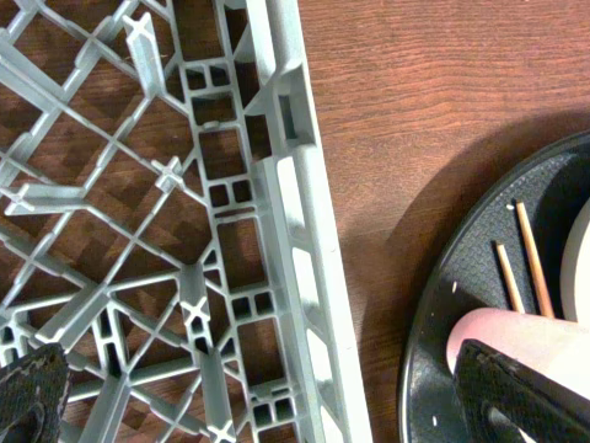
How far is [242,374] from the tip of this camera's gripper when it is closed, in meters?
0.153

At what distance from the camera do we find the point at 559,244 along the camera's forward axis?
0.305m

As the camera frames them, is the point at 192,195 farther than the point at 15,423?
Yes

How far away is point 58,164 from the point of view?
21.9cm

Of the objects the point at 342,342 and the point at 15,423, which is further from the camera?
the point at 342,342

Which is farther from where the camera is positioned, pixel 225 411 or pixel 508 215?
pixel 508 215

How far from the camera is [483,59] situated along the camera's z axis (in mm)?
287

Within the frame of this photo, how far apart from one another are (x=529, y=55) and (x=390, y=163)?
0.437 feet

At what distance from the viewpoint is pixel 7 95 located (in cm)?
21.0

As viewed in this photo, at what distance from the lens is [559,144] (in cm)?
28.1

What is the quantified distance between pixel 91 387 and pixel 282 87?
19.2cm

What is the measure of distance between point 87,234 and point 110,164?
0.141 feet

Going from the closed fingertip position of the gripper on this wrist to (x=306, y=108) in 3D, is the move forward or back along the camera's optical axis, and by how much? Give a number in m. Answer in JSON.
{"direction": "forward", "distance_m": 0.056}

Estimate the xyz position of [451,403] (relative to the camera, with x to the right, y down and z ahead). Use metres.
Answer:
(0.110, 0.128, 0.288)

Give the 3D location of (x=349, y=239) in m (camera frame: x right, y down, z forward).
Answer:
(0.035, 0.012, 0.267)

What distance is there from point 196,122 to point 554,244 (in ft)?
0.881

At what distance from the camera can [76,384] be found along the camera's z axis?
21.7 cm

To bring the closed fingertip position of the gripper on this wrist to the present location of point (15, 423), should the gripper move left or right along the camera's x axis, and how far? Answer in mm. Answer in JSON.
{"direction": "left", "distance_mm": 47}

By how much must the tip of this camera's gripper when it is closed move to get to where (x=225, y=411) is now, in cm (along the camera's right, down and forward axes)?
(-2.1, 4.5, 6.9)

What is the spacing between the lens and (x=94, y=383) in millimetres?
218

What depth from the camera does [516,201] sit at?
0.962 feet

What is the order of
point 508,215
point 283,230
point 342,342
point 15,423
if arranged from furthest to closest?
point 508,215
point 283,230
point 342,342
point 15,423

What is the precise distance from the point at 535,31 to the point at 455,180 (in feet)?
0.408

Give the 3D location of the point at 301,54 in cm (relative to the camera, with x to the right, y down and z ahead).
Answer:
(0.2, -6.2, 14.8)

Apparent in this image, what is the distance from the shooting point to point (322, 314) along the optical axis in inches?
6.53

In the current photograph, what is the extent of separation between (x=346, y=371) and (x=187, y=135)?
0.158 meters

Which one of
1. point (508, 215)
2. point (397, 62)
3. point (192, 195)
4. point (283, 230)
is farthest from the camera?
point (508, 215)
